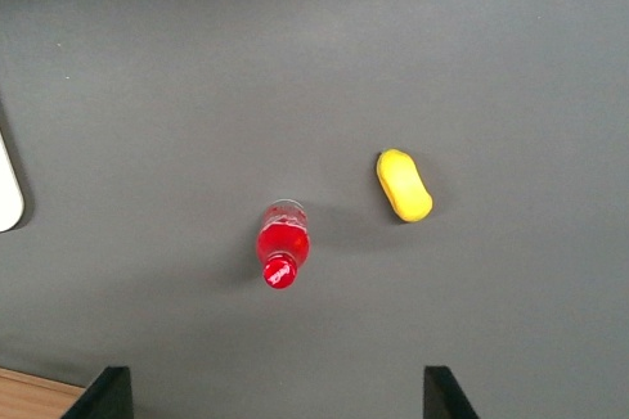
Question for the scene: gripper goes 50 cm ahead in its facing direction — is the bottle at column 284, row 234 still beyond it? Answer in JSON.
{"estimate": false}
